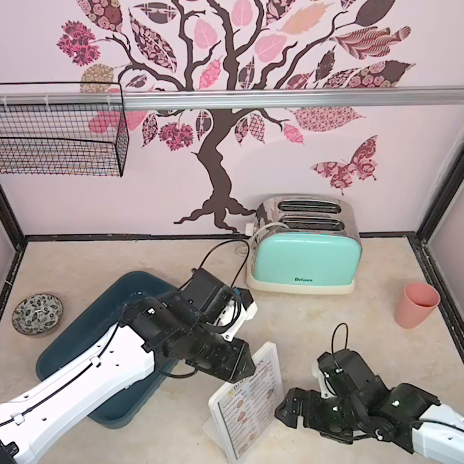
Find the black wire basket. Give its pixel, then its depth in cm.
(1, 129), 96.4 cm
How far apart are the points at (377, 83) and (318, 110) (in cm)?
13.4
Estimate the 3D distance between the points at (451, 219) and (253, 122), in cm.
62.3
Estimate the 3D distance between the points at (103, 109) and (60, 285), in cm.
46.7
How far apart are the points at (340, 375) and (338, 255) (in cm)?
42.8
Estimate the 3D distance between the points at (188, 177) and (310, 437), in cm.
69.8
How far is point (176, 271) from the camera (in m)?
1.158
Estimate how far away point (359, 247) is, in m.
0.999
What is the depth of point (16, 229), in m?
1.211
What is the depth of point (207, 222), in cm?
124.9
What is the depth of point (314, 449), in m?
0.858
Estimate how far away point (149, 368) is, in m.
0.519
